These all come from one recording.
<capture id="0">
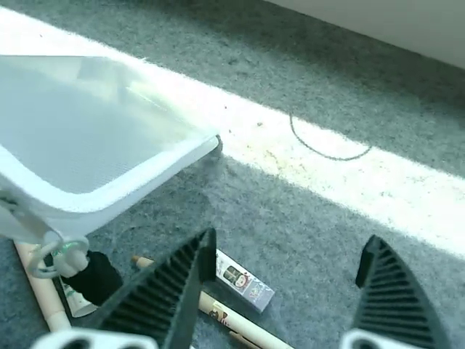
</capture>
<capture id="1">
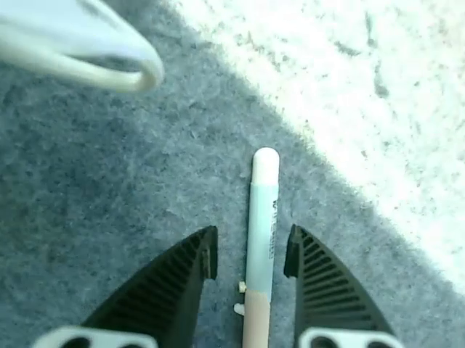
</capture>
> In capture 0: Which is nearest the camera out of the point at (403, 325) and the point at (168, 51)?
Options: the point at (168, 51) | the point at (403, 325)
the point at (403, 325)
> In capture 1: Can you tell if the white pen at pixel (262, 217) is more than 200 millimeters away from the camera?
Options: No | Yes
No
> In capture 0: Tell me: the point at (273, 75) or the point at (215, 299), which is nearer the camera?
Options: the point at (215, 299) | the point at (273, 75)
the point at (215, 299)
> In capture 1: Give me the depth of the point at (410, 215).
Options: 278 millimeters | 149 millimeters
149 millimeters
